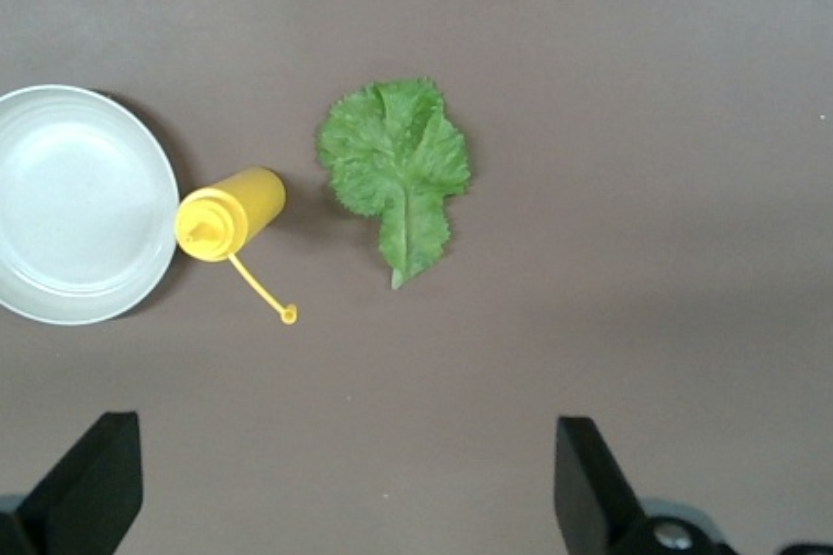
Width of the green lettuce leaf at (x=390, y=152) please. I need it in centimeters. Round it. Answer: 11
